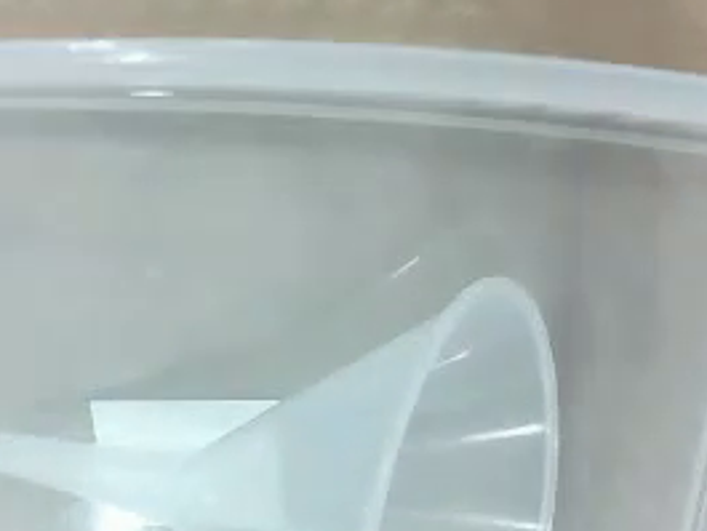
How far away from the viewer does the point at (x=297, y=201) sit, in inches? 8.7 in
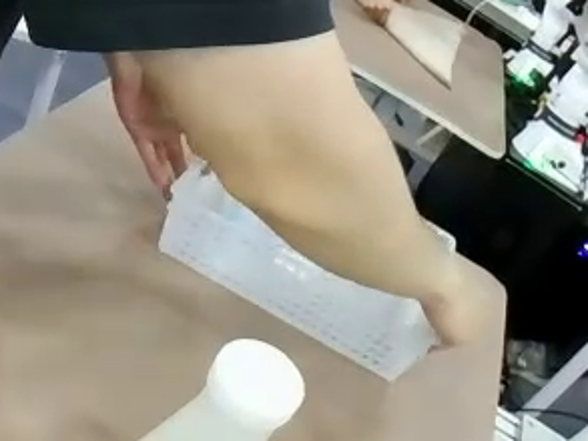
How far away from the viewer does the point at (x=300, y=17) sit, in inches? 14.9 in
